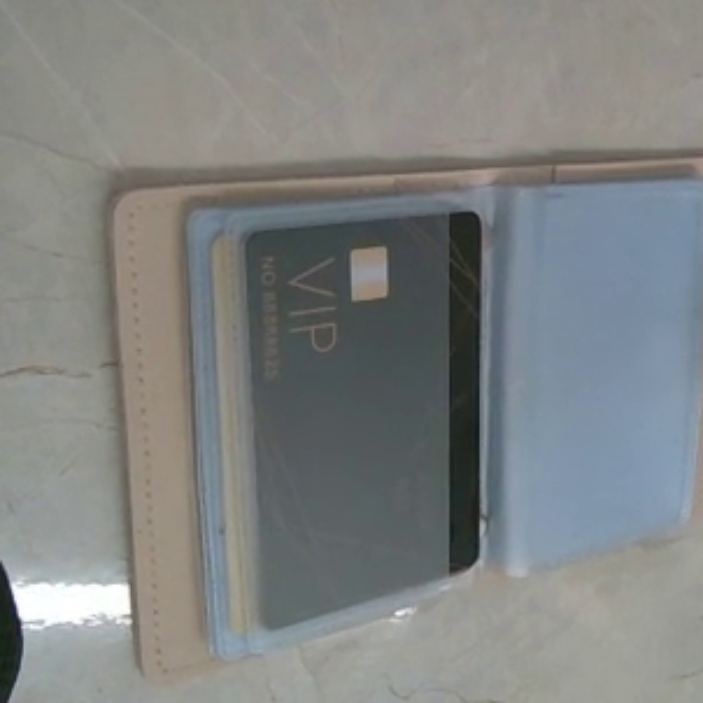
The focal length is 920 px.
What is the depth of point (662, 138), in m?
0.238
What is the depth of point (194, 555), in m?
0.191
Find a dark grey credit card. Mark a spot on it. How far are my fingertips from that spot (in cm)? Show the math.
Where the fingertips would meet: pixel (462, 611), depth ≈ 9.3 cm
Dark grey credit card: pixel (366, 308), depth ≈ 19.1 cm
Forward = object depth - fingertip depth = 19.1 - 9.3 = 9.8 cm
Right of the fingertips ≈ -1.9 cm
Down from the fingertips ≈ -2.6 cm
Straight-line distance = sqrt(forward^2 + right^2 + down^2) = sqrt(9.8^2 + (-1.9)^2 + (-2.6)^2) = 10.3 cm
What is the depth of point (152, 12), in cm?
16.9
